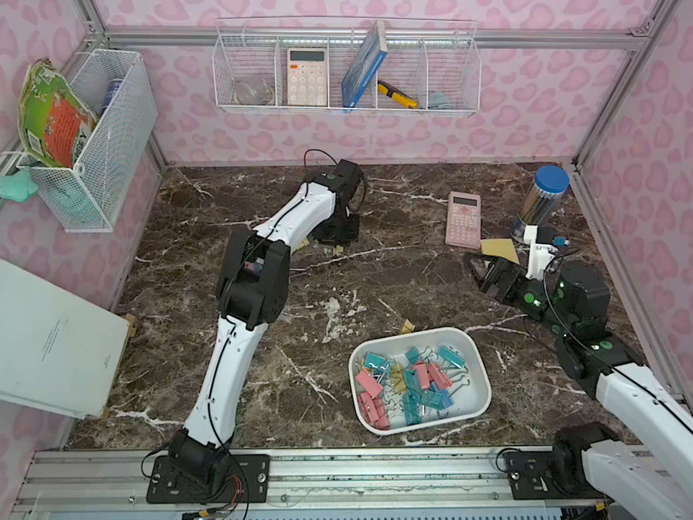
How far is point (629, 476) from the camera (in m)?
0.570
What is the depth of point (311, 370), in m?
0.871
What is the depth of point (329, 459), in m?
0.779
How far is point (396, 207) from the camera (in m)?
1.138
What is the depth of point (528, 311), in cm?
69.8
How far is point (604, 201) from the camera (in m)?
1.183
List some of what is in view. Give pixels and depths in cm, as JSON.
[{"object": "pink binder clip", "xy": [372, 405], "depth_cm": 80.4}, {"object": "yellow binder clip cluster", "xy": [398, 378], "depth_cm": 84.5}, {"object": "pencil jar blue lid", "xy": [547, 178], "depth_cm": 92.3}, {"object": "white storage tray", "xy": [459, 338], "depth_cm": 85.2}, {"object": "pink calculator", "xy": [462, 208], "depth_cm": 111.2}, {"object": "teal binder clip", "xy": [375, 363], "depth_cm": 85.1}]
